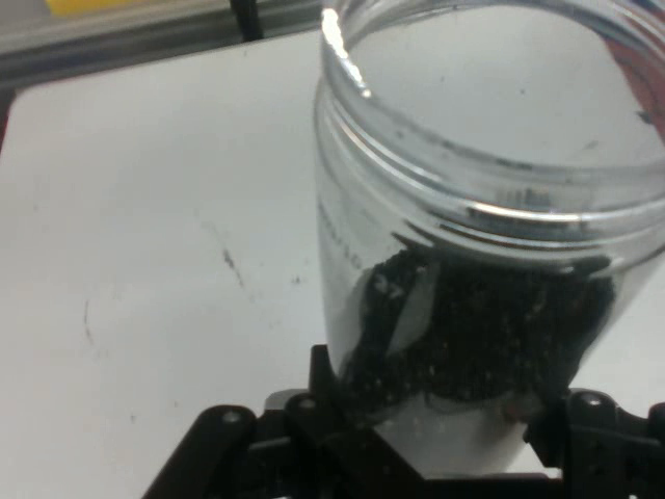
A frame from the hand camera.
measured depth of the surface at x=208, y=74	65.2 cm.
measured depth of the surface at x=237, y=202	54.5 cm.
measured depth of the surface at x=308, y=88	61.7 cm.
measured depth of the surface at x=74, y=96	66.4 cm.
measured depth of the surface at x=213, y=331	47.5 cm.
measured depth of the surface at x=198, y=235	52.9 cm.
